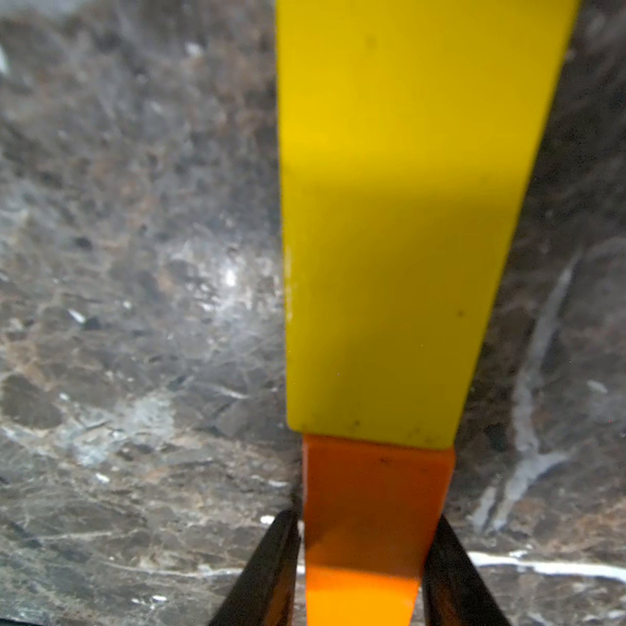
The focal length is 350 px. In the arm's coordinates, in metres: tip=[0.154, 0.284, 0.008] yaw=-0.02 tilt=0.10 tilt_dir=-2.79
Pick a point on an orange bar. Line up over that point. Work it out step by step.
Orange bar: at (377, 488)
Where the gripper would land: (359, 521)
Error right in the image ~ 0.004 m
Error up in the image ~ 0.030 m
Image right, in the arm's axes = (cos(yaw), sin(yaw)) = (cos(-0.02), sin(-0.02)) = (1.000, -0.020)
Image up, in the arm's axes = (-sin(yaw), cos(yaw)) = (0.020, 1.000)
Move = error right * image right + error up * image up = 0.004 * (1.000, -0.020) + 0.030 * (0.020, 1.000) = (0.005, 0.030) m
New position = tip + move = (0.154, 0.284) + (0.005, 0.030) = (0.159, 0.314) m
Distance to move = sqrt(0.005**2 + 0.030**2) = 0.030 m
Lined up before moving (within 0.02 m)? 0.030 >= 0.02, so no
